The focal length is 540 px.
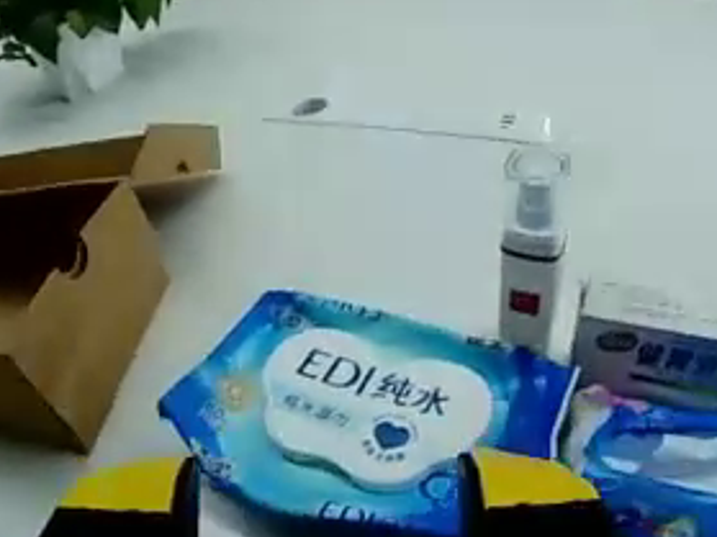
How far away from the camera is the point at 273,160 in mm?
492

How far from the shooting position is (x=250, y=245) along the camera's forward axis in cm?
40.3

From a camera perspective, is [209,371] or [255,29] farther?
[255,29]

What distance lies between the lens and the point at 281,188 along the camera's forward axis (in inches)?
17.94

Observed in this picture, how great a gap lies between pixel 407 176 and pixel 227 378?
0.246m

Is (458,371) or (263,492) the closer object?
(263,492)

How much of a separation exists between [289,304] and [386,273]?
0.085m

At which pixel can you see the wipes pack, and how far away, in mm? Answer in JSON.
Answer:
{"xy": [386, 404], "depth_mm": 240}

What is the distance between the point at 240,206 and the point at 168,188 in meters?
0.093

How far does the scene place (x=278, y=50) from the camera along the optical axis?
0.735 metres

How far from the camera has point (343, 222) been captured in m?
0.407

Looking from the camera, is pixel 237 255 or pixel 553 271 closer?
pixel 553 271

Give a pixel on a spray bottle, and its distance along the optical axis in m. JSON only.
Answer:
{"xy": [535, 250], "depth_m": 0.229}

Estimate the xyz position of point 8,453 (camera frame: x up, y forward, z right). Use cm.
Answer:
(-12.5, 28.2, -22.1)

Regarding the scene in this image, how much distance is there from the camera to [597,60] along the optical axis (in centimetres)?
56.1

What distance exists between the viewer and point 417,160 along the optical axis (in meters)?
0.456

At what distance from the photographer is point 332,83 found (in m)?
0.607

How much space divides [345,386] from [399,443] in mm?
41

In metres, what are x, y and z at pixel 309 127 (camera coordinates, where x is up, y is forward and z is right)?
(0.142, 0.533, -0.049)
